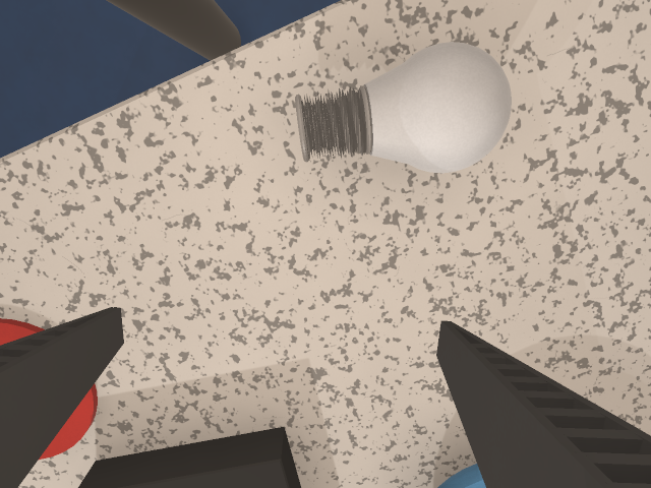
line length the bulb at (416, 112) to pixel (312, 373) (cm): 14.2
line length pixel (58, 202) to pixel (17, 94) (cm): 91.9
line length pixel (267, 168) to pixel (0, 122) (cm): 100.5
